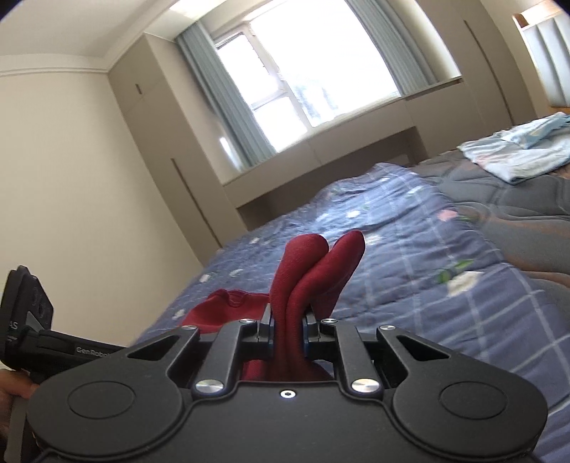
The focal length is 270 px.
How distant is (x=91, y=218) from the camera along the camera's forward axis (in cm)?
136.3

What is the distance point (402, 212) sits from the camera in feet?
1.949

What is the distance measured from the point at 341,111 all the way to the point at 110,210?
77.12 inches

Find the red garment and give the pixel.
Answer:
(306, 278)

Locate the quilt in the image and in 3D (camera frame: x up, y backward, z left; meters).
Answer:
(409, 270), at (-0.039, -0.376, -0.183)

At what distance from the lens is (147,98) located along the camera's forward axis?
5.598 ft

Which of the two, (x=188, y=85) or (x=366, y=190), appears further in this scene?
(x=188, y=85)

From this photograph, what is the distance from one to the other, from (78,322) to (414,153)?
2.316m

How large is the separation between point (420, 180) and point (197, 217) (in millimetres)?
1732

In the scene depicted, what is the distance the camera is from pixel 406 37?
1491 millimetres

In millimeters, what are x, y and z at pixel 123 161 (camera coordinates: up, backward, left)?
(652, -1727, 1294)

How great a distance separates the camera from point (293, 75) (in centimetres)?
202.3

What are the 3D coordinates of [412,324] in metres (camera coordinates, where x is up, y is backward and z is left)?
(-0.093, -0.279, -0.145)

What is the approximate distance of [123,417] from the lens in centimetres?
3.9

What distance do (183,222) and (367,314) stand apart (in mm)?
2006

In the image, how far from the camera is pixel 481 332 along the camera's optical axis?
20.4cm

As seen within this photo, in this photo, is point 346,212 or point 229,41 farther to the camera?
point 229,41

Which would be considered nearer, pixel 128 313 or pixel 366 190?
pixel 366 190

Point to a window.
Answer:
[314, 71]

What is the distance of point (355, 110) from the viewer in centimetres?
197.9
